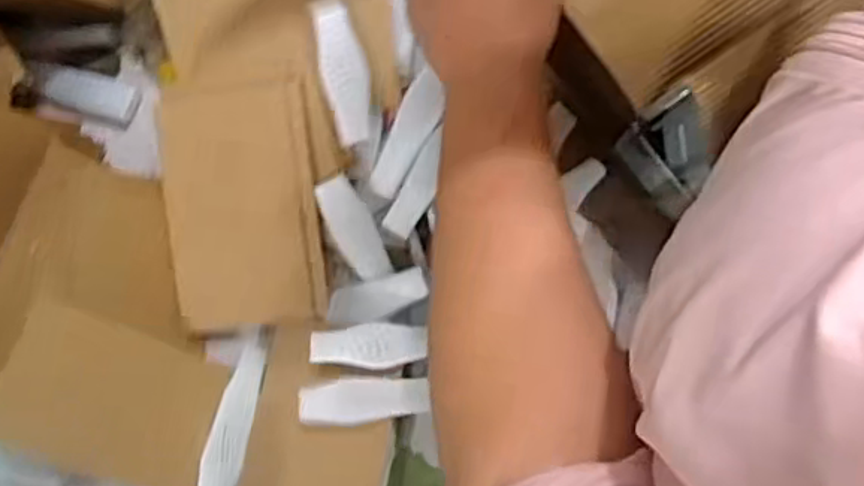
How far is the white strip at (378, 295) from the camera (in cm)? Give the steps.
Endpoints: (327, 313), (428, 285)
Actual span ≈ 6.2 cm
Apparent span = sqrt((428 - 327)^2 + (313 - 285)^2) = 105 px
Focal length ≈ 840 px
Distance = focal length * actual span / apparent span = 840 * 6.2 / 105 = 49.6 cm
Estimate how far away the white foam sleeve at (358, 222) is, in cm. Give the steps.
Endpoints: (327, 180), (376, 279)
Actual span ≈ 6.8 cm
Apparent span = sqrt((376 - 327)^2 + (279 - 180)^2) = 110 px
Distance = focal length * actual span / apparent span = 840 * 6.8 / 110 = 51.9 cm
